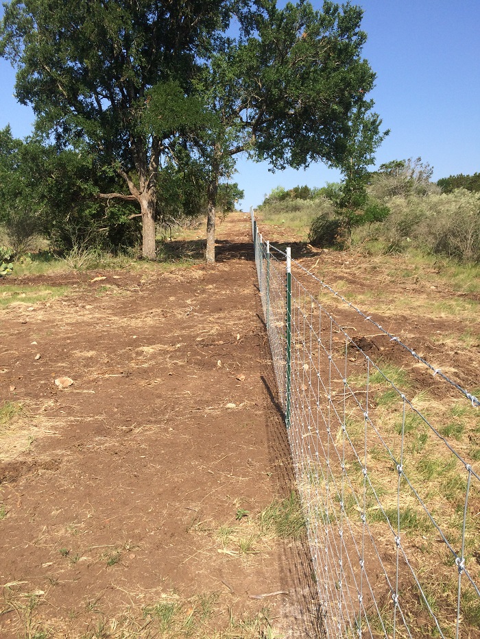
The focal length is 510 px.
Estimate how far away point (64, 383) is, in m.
6.21
